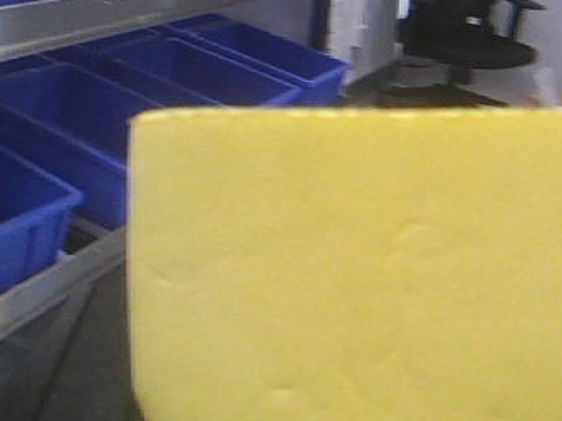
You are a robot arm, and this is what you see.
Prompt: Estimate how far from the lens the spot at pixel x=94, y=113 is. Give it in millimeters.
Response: 2253 mm, roughly.

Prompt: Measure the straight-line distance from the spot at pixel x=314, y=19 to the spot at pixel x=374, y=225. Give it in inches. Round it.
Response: approx 120 in

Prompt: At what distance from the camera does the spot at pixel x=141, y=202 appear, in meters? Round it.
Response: About 0.09 m from the camera.

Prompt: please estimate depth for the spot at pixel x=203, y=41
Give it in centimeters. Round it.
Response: About 274 cm.

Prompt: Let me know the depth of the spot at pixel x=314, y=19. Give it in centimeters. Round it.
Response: The depth is 305 cm.

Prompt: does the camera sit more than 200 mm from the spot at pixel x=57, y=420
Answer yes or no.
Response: no

